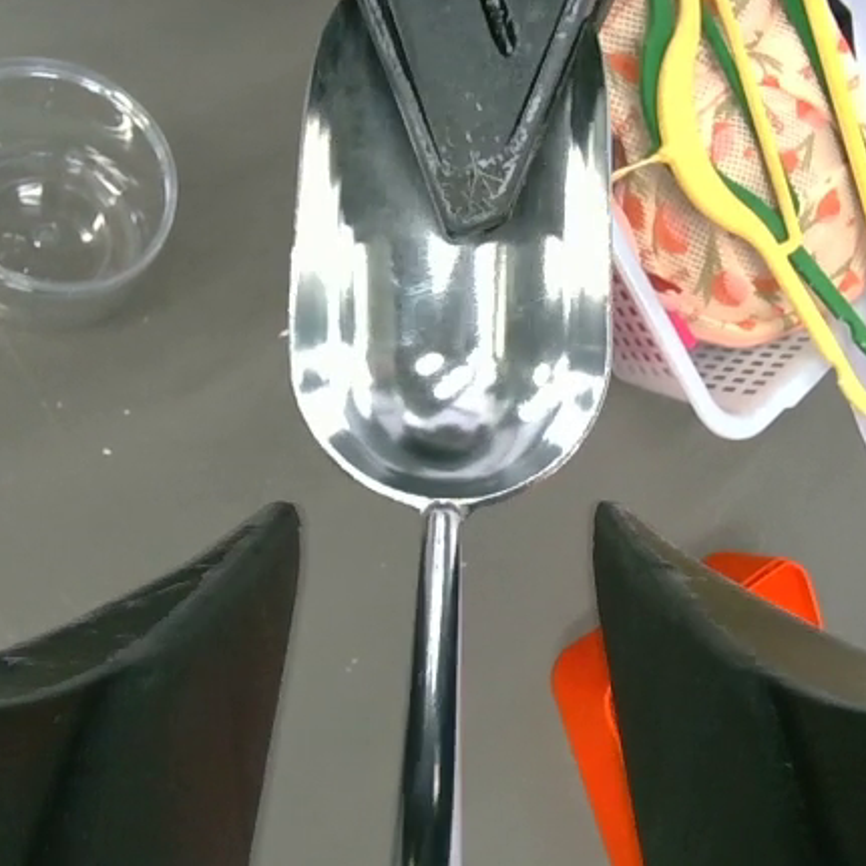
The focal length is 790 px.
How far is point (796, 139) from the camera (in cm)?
45.1
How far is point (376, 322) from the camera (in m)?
0.147
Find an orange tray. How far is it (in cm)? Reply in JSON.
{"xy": [579, 680], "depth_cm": 47.3}
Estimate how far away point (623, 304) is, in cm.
44.7
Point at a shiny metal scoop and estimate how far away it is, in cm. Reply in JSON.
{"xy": [451, 358], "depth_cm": 14.6}
